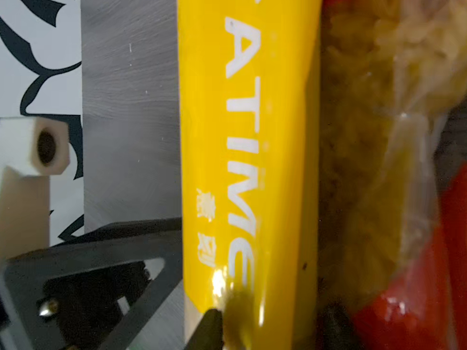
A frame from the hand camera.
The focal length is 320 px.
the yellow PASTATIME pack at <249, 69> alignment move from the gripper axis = 0.009 meters to the left / 0.065 meters up
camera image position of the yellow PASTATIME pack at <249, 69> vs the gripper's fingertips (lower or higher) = higher
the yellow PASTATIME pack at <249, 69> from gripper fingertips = 0.068 meters
